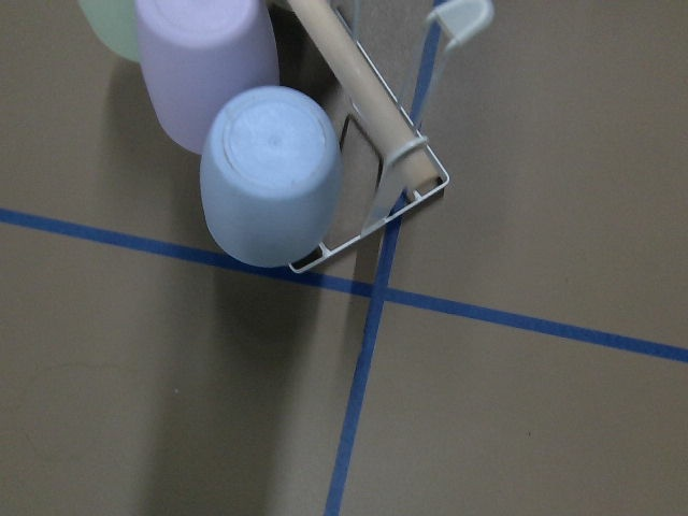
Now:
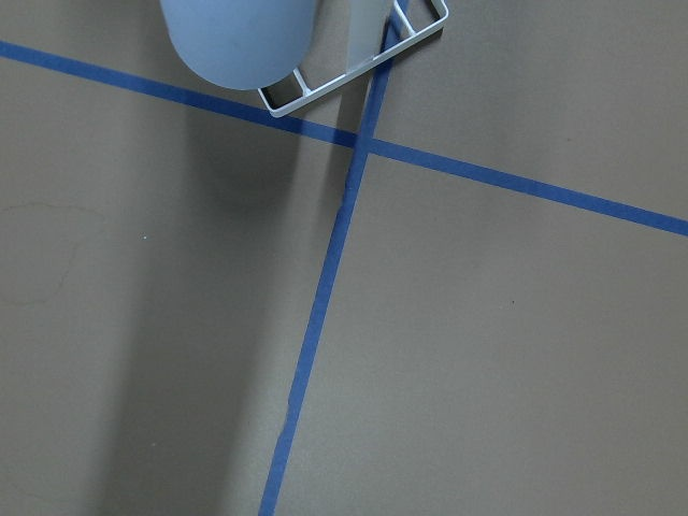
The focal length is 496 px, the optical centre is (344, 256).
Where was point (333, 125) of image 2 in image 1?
[351, 277]
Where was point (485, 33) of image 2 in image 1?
[480, 190]
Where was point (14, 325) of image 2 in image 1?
[52, 484]
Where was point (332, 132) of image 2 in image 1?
[350, 284]
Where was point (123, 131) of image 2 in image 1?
[157, 293]
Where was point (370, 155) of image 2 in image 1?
[386, 302]
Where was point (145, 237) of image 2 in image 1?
[178, 391]
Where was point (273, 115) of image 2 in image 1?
[295, 271]
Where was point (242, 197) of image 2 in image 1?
[269, 348]
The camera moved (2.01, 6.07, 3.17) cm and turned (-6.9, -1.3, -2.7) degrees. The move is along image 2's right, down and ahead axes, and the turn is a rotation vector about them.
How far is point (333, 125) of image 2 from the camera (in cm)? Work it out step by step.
Same point in image 1: (351, 277)
Lens distortion: small
With the camera's turn undone = (351, 277) rotated by (6.9, 1.3, 2.7) degrees = (363, 218)
Disparity in y = 218 - 125 = 93 px
Pixels from centre = 218 - 256 = -38 px
Depth = (focal length * move down - pixels from centre * move ahead) / disparity = (496 * 6.07 - (-38) * 3.17) / 93 = (3010.72 - (-120.46)) / 93 = 3131.18 / 93 = 33.7 cm
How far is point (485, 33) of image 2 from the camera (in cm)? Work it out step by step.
Same point in image 1: (480, 190)
Lens distortion: small
With the camera's turn undone = (480, 190) rotated by (6.9, 1.3, 2.7) degrees = (500, 134)
Disparity in y = 134 - 33 = 101 px
Pixels from centre = 134 - 256 = -122 px
Depth = (focal length * move down - pixels from centre * move ahead) / disparity = (496 * 6.07 - (-122) * 3.17) / 101 = (3010.72 - (-386.74)) / 101 = 3397.46 / 101 = 33.6 cm
